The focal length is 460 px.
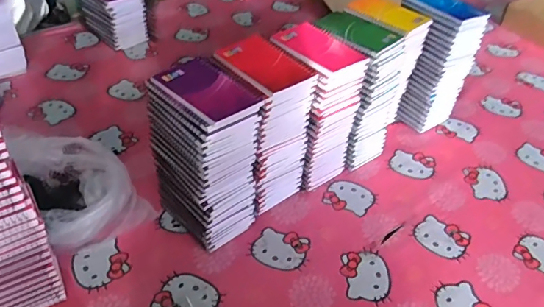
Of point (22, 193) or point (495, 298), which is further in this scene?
point (495, 298)

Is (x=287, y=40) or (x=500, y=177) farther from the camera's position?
(x=500, y=177)

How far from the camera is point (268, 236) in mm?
709

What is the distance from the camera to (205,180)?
595 millimetres

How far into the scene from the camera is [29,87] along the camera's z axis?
0.99 metres

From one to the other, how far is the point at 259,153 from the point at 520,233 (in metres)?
0.46

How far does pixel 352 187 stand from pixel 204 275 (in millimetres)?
303

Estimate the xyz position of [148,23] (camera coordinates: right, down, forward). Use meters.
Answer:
(-0.306, -0.322, 1.137)

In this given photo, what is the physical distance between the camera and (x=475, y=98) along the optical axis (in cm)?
105.4

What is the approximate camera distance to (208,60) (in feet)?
2.12

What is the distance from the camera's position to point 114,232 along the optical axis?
0.69 metres

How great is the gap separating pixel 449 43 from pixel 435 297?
17.03 inches

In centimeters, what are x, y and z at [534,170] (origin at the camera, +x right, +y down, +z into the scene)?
(50.4, 3.3, 87.6)

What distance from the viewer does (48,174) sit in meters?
0.77

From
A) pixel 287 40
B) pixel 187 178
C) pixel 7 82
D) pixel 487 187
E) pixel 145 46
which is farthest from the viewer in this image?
pixel 145 46

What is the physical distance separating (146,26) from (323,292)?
2.637 ft

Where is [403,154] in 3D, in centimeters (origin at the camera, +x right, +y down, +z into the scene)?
(25.4, 0.3, 88.1)

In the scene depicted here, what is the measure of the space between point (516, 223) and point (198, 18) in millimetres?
951

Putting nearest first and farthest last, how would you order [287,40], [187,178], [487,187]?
[187,178] < [287,40] < [487,187]

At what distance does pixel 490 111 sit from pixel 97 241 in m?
0.85

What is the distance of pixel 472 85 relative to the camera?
1103 mm

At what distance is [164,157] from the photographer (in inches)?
25.69

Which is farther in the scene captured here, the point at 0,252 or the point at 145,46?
the point at 145,46
